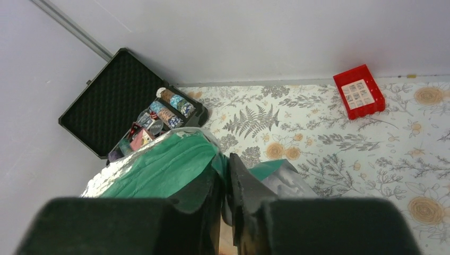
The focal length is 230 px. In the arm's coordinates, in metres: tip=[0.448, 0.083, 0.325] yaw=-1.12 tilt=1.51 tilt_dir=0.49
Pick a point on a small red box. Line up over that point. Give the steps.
Small red box: at (363, 98)
Spot straight below the gripper: (326, 239)
Offset right in the image ~ 0.131 m
Offset up in the image ~ 0.236 m
Image right, in the arm's axes = (cos(yaw), sin(yaw)) = (cos(-1.12), sin(-1.12)) = (0.436, -0.900)
Image up, in the arm's axes = (-sin(yaw), cos(yaw)) = (0.900, 0.436)
Move = offset right * image right + offset up * image up = 0.131 * (0.436, -0.900) + 0.236 * (0.900, 0.436) = (0.270, -0.015) m
Target = tip + move = (0.448, 0.083) + (0.270, -0.015) = (0.718, 0.068) m
Distance to move = sqrt(0.270**2 + (-0.015)**2) = 0.270 m
Lined up before moving (within 0.02 m)? 0.270 >= 0.02, so no
